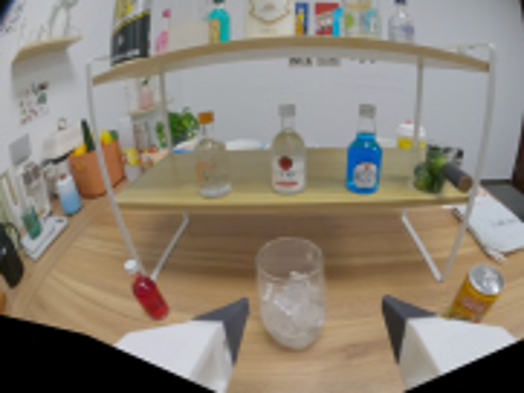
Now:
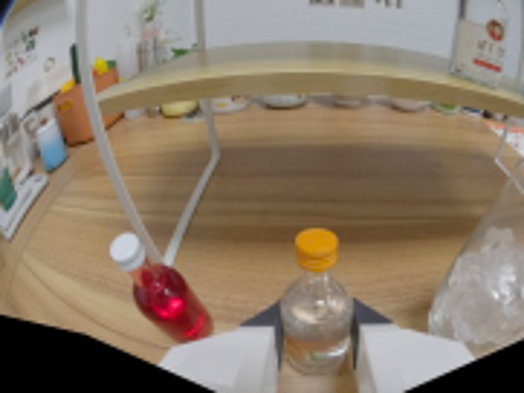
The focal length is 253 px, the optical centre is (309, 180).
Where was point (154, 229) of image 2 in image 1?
[144, 262]
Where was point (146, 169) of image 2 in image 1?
[141, 225]
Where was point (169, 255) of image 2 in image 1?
[152, 277]
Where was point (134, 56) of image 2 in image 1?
[131, 133]
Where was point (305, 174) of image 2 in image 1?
[237, 235]
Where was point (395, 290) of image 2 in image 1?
hidden
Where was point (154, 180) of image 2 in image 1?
[147, 233]
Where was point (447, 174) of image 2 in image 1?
[342, 233]
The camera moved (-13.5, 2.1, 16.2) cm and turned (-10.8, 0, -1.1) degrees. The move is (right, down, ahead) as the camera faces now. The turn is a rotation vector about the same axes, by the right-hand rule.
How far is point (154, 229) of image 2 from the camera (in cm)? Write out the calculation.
Match in image 1: (144, 262)
Lens distortion: too large to triangulate
Depth by eye ~ 23.1 cm
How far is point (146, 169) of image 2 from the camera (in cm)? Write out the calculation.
Match in image 1: (141, 225)
Lens distortion: too large to triangulate
Depth by eye ~ 33.0 cm
